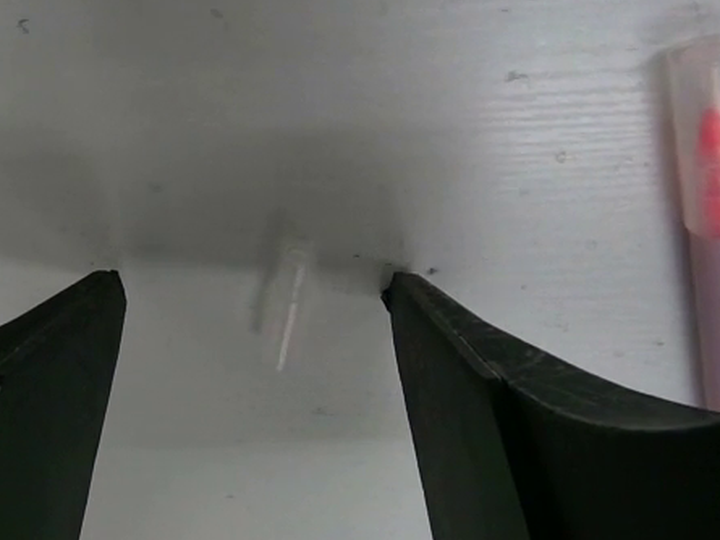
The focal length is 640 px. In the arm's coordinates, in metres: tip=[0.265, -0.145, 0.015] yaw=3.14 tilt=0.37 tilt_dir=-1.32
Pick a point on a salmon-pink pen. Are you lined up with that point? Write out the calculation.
Salmon-pink pen: pixel (707, 68)
Spot straight below the gripper: (257, 275)
Gap right in the picture: about 0.083 m
Gap up in the picture: about 0.055 m
Picture right, in the arm's axes = (cos(yaw), sin(yaw)) = (cos(3.14), sin(3.14)) = (-1.000, 0.002)
Picture up, in the arm's axes = (-sin(yaw), cos(yaw)) = (-0.002, -1.000)
Move = gap right * picture right + gap up * picture up = 0.083 * (-1.000, 0.002) + 0.055 * (-0.002, -1.000) = (-0.083, -0.055) m
Target = tip + move = (0.265, -0.145) + (-0.083, -0.055) = (0.182, -0.200) m
Distance to move = sqrt((-0.083)^2 + (-0.055)^2) = 0.100 m
Lined up (within 0.02 m)? 0.100 >= 0.02, so no
